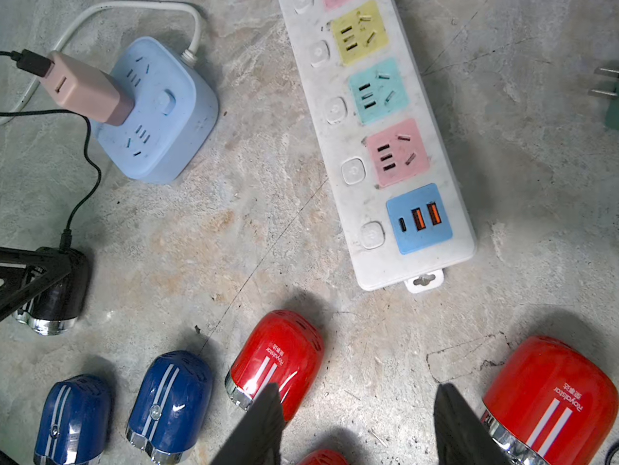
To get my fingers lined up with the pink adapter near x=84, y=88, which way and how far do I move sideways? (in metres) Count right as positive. -0.197
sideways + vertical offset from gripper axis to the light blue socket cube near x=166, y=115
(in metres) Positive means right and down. [-0.152, -0.038]
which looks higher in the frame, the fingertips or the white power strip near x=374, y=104 the white power strip near x=374, y=104
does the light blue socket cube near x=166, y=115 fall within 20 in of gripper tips yes
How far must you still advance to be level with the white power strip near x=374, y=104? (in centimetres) 16.4
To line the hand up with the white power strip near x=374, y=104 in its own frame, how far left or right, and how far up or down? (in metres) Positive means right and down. [0.013, -0.052]
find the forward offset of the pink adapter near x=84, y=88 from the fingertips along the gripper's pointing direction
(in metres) 0.187
